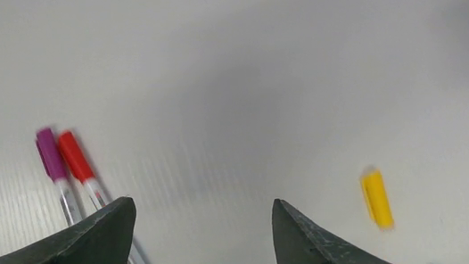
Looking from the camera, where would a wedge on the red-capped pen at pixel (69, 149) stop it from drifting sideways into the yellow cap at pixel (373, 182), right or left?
right
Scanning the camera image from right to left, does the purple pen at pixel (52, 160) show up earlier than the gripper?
no
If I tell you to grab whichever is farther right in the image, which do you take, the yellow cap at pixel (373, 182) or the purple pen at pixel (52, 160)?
the yellow cap
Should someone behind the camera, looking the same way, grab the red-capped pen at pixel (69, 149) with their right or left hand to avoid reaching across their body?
left
